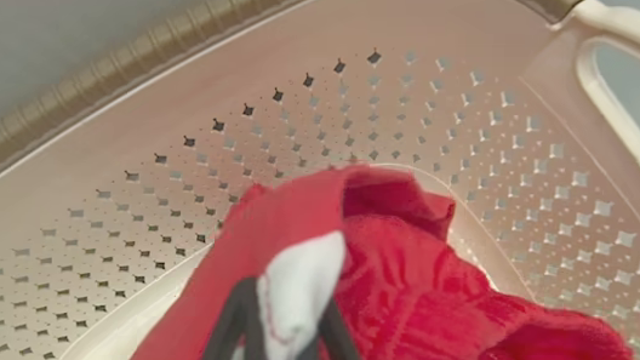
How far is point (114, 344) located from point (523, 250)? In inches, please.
6.1in
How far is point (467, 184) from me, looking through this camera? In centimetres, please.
21.7cm
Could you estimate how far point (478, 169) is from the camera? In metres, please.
0.209m
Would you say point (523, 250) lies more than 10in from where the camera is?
Nope
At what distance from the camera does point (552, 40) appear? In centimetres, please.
15.6cm
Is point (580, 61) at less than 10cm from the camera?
Nope
